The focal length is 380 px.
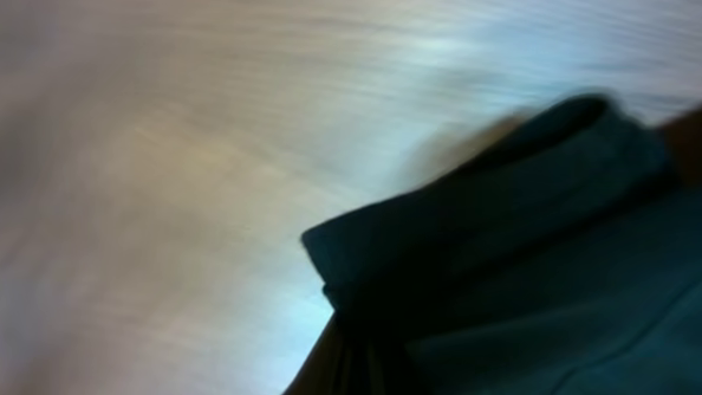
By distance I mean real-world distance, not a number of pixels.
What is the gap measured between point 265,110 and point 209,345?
0.20 meters

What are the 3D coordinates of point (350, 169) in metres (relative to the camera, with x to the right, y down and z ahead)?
(0.000, -0.019, 0.255)

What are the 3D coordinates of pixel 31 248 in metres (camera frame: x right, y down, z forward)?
(-0.288, 0.046, 0.348)

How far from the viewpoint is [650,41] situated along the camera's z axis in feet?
0.65

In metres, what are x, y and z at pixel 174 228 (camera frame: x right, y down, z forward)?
(-0.139, 0.024, 0.303)

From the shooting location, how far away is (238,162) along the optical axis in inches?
10.85

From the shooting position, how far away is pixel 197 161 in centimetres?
28.4

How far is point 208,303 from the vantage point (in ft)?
1.01

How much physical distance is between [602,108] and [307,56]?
174 millimetres

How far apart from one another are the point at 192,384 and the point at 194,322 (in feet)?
0.20

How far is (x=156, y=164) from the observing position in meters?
0.29

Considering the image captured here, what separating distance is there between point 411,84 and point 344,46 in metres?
0.05

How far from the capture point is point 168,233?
30.5 cm

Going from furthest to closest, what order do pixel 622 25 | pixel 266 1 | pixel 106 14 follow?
pixel 106 14 → pixel 266 1 → pixel 622 25

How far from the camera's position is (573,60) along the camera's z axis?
0.21m

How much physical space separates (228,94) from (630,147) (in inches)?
9.63

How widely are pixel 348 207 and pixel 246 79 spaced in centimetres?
11.1

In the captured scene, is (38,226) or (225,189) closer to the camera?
(225,189)

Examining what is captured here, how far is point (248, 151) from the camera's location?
0.27m

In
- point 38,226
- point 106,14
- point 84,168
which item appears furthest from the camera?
point 38,226

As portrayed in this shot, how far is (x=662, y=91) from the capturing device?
0.20 meters

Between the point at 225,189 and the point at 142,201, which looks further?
the point at 142,201
